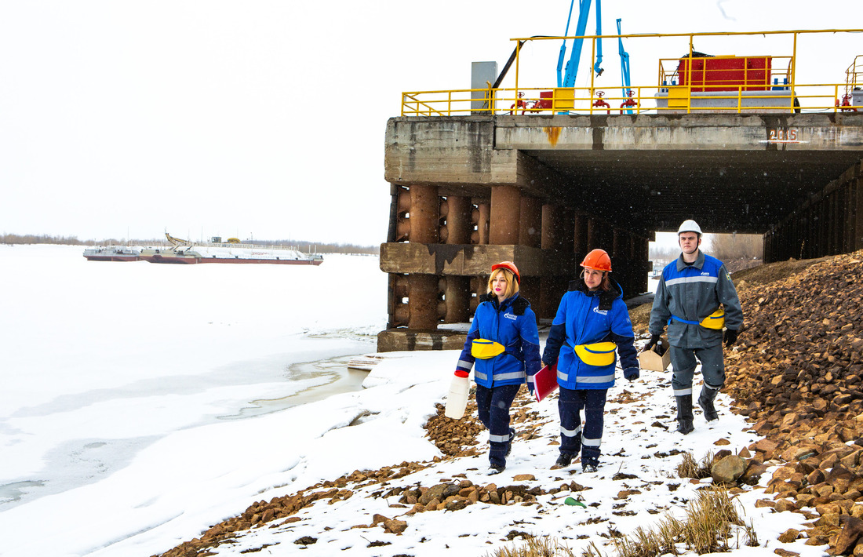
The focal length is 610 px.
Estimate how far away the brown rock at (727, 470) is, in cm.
384.0
